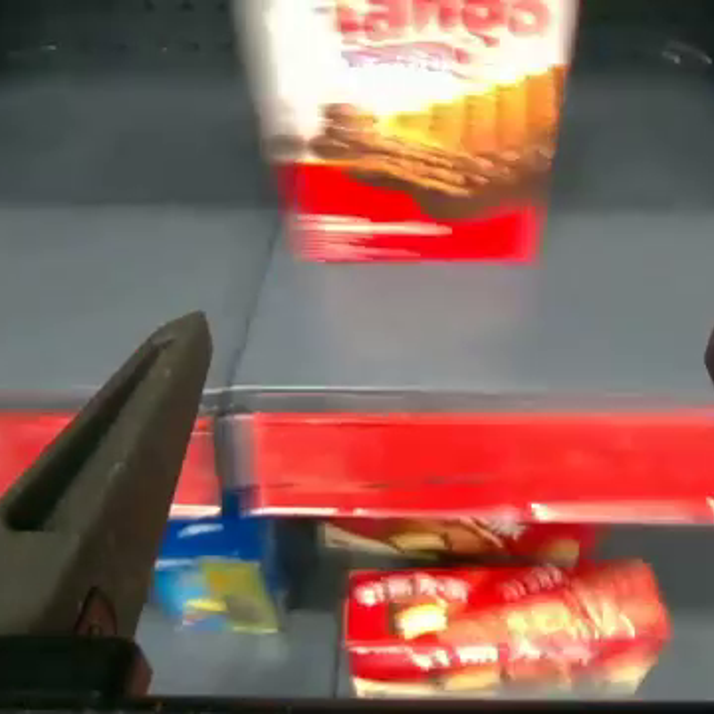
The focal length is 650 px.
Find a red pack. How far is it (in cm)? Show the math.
Position in the image: (510, 615)
Endpoints: (345, 630), (668, 624)
Size in the image = sqrt((668 - 345)^2 + (630 - 624)^2) = 323 px
Actual size: about 24.0 cm
Distance = focal length * actual size / size in the image = 650 * 24.0 / 323 = 48.3 cm
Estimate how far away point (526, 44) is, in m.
0.232
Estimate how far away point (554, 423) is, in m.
0.226
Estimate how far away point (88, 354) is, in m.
0.247
